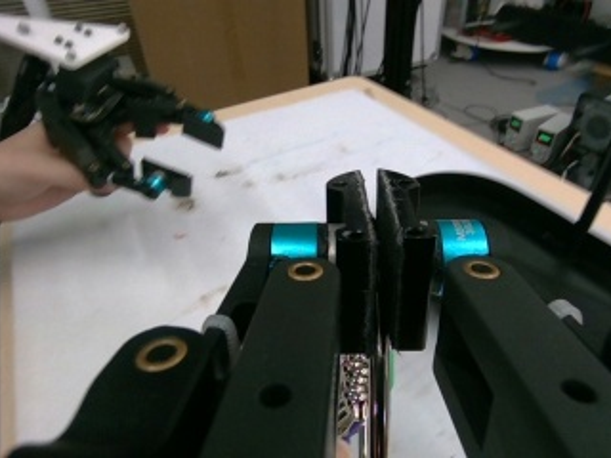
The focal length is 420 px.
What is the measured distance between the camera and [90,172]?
0.315 meters

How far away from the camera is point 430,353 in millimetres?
301

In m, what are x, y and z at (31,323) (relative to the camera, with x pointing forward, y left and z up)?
(0.351, 0.221, -0.077)

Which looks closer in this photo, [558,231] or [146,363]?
[146,363]

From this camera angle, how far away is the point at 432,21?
2.273m

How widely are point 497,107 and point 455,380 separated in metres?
2.321

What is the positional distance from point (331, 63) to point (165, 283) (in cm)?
178.7

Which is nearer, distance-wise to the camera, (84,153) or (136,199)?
(84,153)

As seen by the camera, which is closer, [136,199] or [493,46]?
[136,199]

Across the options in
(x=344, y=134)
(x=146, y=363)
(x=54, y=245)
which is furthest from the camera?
(x=344, y=134)

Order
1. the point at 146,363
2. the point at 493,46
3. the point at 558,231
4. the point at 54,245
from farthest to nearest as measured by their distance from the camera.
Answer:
the point at 493,46
the point at 54,245
the point at 558,231
the point at 146,363

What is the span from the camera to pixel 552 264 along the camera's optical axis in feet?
1.177

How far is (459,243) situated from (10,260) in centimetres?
45.2

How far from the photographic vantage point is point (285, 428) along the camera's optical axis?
0.046 m

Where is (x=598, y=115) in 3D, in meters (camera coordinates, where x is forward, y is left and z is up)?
(1.316, -0.985, 0.382)

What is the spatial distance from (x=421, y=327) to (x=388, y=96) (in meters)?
0.678

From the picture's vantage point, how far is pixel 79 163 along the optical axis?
31.7 centimetres

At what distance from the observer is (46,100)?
32.4cm

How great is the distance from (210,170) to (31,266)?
8.21 inches

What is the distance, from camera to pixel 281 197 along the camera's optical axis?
46.7cm

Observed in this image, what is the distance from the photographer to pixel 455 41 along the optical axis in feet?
8.843

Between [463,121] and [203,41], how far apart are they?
1242 mm

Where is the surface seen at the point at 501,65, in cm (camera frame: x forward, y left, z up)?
(255.3, -125.1, 104.4)
